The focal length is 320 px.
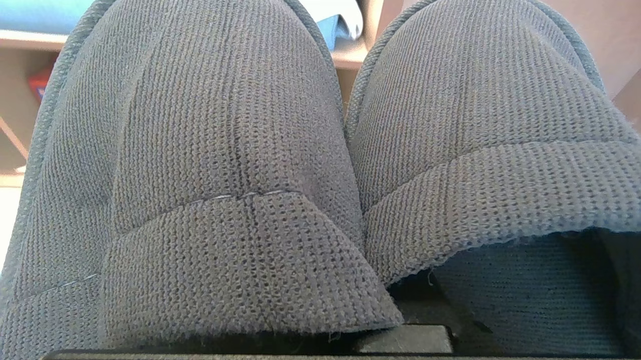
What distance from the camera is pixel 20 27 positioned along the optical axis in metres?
0.596
